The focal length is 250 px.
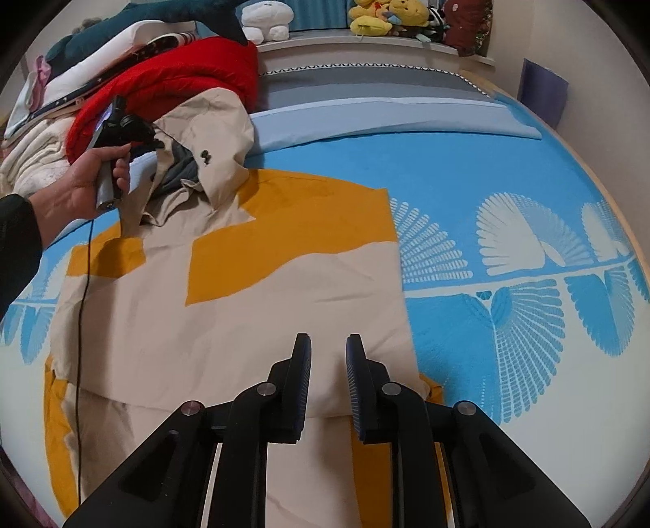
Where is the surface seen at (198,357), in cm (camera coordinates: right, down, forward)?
(-12.7, 8.2, 21.7)

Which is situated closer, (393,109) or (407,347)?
(407,347)

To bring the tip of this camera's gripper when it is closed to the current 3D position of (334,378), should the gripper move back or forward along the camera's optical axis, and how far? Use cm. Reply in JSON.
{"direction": "forward", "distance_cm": 6.7}

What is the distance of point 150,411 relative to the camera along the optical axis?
0.603 ft

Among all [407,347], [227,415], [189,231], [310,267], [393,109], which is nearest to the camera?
[227,415]

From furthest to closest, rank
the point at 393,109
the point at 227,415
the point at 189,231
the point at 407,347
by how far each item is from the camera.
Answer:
the point at 393,109 → the point at 189,231 → the point at 407,347 → the point at 227,415

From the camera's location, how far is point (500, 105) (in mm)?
478

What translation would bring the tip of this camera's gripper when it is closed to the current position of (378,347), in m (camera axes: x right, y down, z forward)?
(0.043, 0.024, 0.070)

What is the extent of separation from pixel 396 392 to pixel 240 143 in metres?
0.348

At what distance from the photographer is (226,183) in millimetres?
281

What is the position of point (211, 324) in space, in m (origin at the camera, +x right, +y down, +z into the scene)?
(-0.116, 0.051, 0.235)

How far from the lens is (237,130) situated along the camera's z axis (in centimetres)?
32.7

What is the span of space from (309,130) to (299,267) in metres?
0.293

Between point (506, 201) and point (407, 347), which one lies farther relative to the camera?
point (506, 201)

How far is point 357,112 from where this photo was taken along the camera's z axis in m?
0.423

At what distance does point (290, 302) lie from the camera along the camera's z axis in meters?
0.240

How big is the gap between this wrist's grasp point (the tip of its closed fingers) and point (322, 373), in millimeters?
85

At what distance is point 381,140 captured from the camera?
1.287ft

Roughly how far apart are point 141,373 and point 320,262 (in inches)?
9.27

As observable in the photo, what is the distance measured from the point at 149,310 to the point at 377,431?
28.9 centimetres

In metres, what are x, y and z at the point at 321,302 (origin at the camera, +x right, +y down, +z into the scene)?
(-0.004, 0.027, 0.236)

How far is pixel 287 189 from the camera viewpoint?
1.042 feet

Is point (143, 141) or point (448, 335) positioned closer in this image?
point (448, 335)

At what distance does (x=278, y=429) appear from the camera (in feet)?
0.214

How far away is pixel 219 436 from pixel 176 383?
188 millimetres

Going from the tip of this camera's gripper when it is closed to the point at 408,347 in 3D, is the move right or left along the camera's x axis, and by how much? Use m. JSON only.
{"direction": "right", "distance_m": 0.068}

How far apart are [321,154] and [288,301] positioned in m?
0.262
